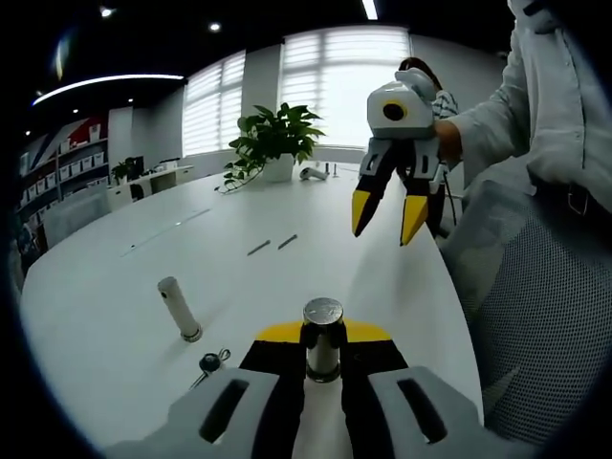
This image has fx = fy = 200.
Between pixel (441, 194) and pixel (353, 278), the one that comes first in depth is pixel (353, 278).
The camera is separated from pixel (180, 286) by 8.6 inches.
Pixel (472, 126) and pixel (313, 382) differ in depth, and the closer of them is pixel (313, 382).
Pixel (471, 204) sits 11.0 inches from the camera.
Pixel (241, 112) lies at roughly 100.6 inches from the camera.
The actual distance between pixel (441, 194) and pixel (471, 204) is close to 30.4 inches.
